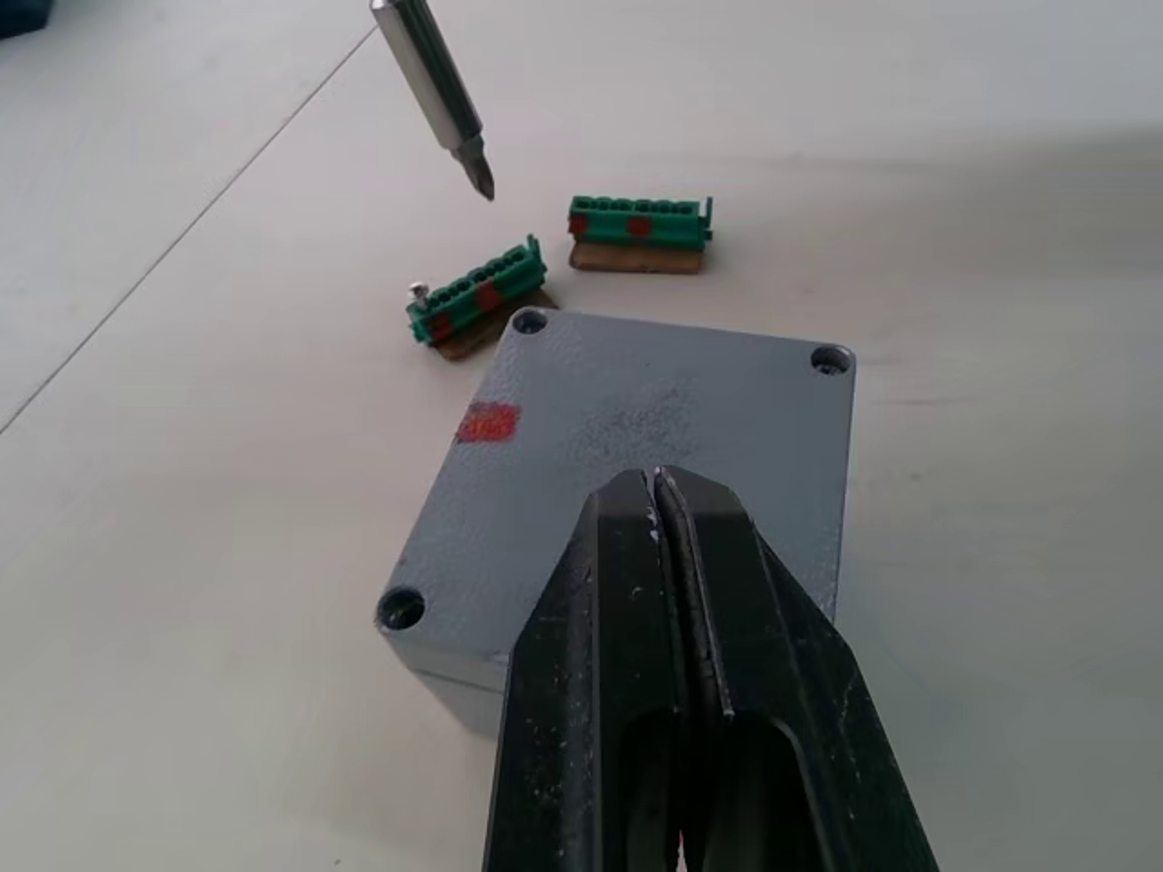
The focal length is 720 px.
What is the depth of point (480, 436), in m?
0.13
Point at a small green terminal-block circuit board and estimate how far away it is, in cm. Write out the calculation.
Position in the image: (438, 317)
Endpoints: (413, 329), (541, 257)
Span in the image = sqrt((541 - 413)**2 + (329 - 257)**2) = 147 px
True span ~ 4.4 cm
Depth = focal length * true span / span in the image = 720 * 4.4 / 147 = 21.6 cm
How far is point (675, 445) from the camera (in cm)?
12.2
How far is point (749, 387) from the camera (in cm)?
12.9
